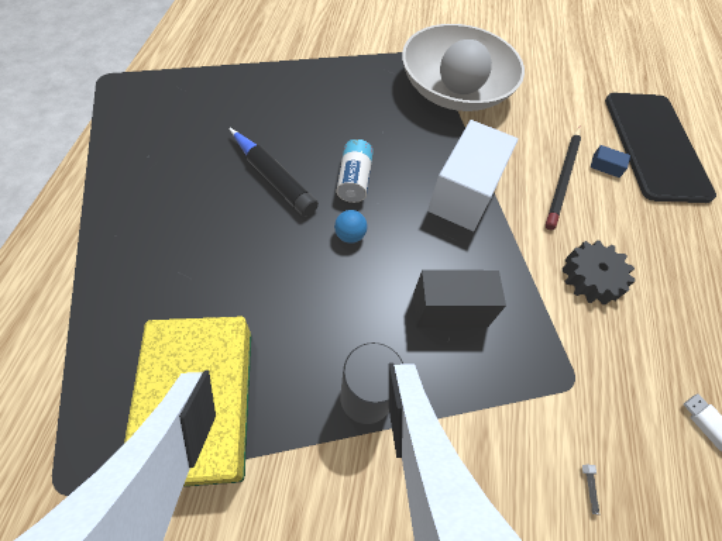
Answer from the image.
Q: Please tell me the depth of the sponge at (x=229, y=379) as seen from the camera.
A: 27.2 cm
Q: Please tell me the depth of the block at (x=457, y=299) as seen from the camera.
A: 30.1 cm
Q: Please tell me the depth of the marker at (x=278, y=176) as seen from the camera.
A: 37.1 cm
